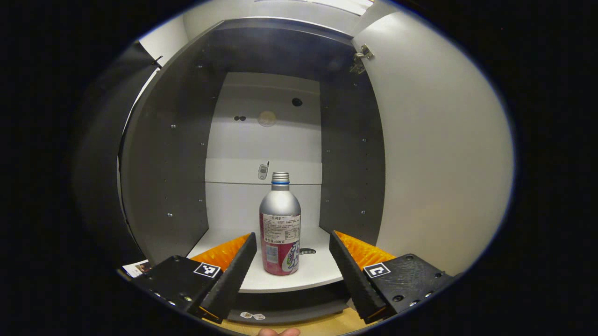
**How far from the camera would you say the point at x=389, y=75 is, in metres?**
Depth: 0.169 metres.

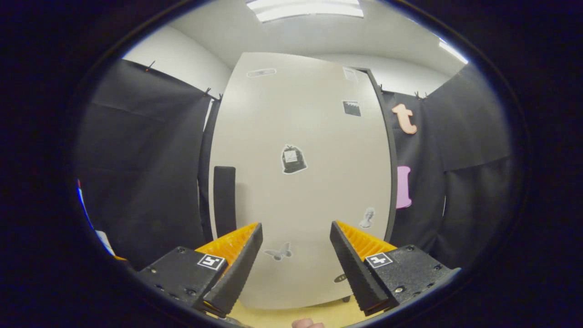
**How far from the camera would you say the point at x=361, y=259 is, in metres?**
Depth: 0.072 metres.

